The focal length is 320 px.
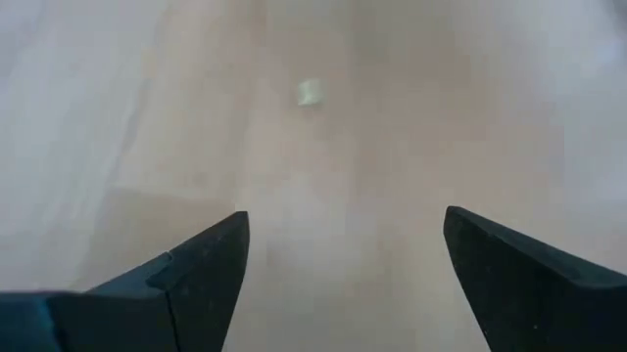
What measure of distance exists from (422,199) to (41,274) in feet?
0.43

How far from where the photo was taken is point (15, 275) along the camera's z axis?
3.56 inches

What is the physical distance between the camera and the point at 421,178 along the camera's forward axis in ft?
0.44

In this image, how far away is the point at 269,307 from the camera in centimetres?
10.3

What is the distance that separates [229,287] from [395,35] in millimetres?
146

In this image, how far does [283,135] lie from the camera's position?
0.423ft

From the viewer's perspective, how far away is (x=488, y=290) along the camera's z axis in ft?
0.27

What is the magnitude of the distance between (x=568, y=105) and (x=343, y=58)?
0.13m

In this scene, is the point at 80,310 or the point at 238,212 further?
the point at 238,212

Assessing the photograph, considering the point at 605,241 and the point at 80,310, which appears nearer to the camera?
the point at 80,310

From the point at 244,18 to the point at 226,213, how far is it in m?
0.10

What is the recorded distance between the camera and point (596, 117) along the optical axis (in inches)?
6.99

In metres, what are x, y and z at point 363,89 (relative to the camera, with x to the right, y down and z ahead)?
(0.023, -0.041, 0.147)

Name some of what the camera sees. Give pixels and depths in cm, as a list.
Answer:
- crumb (311, 93): 14.0 cm

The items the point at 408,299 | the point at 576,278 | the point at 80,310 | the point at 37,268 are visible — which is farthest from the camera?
the point at 408,299

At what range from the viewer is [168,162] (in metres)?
0.11

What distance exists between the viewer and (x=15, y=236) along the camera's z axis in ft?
0.31

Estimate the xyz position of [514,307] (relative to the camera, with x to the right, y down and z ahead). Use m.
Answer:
(0.047, 0.030, 0.073)
